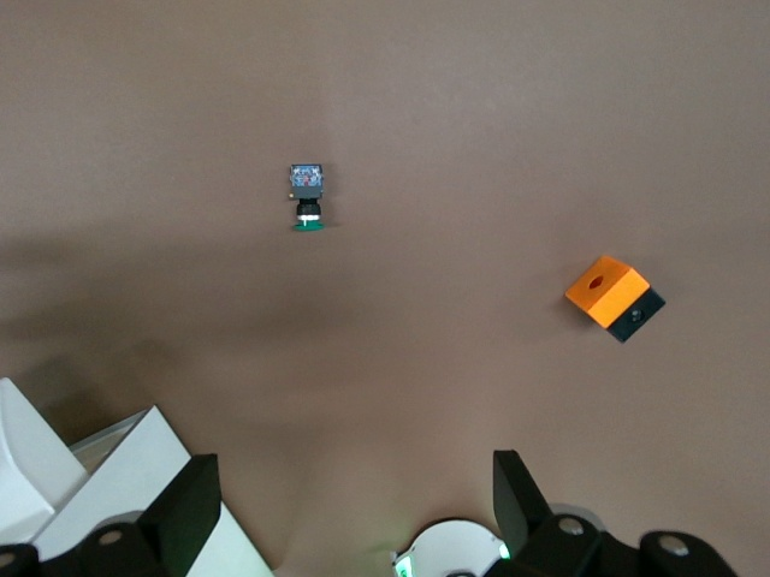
Q1. Checking: how far is the orange block from my camera right now?
A1. 21.6 inches

Q2. width of the orange block?
A2. 2.9 inches

